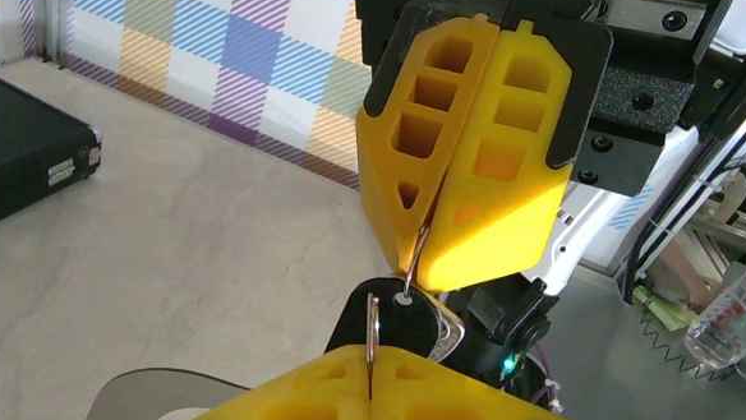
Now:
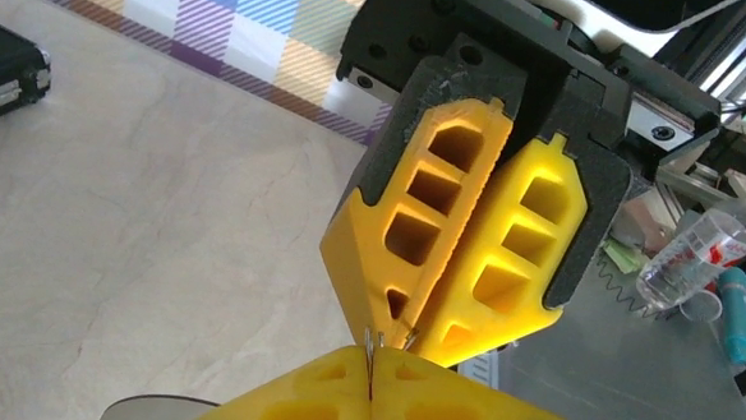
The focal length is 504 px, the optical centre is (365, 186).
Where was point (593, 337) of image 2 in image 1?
[642, 400]
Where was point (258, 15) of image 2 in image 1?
[291, 87]
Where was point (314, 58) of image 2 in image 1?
[344, 124]
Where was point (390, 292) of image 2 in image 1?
moved
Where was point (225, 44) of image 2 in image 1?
[260, 114]
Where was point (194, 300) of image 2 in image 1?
[234, 368]
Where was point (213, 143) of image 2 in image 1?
[250, 210]
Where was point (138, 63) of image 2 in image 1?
[179, 136]
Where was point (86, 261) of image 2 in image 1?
[131, 330]
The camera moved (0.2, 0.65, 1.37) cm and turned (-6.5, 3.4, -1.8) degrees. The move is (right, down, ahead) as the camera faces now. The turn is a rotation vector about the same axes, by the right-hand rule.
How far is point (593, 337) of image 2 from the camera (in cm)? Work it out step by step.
Match in image 1: (642, 400)
Lens distortion: small
With the camera's turn undone = (642, 400) rotated by (6.5, -3.4, 1.8) degrees = (589, 338)
Shift in x = 589 − 593 = -4 px, too small to triangulate
Estimated depth ≈ 64.1 cm
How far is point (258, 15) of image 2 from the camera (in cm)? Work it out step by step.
Match in image 1: (291, 87)
Lens distortion: small
With the camera's turn undone = (291, 87) rotated by (6.5, -3.4, 1.8) degrees = (262, 22)
Shift in y = 22 − 15 = 7 px, too small to triangulate
Estimated depth ≈ 76.8 cm
